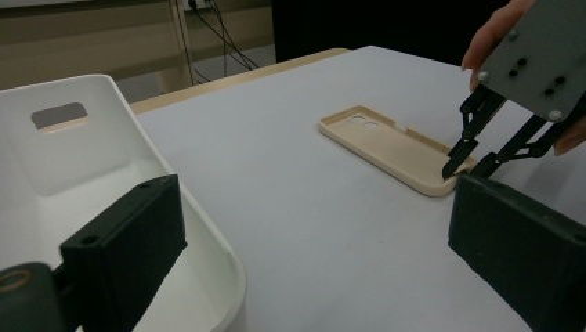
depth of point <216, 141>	36 centimeters
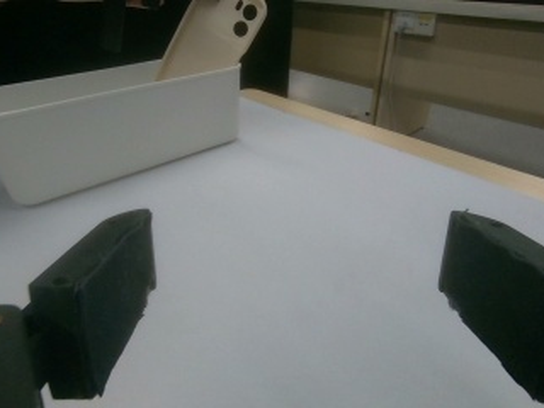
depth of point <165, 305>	25 centimeters
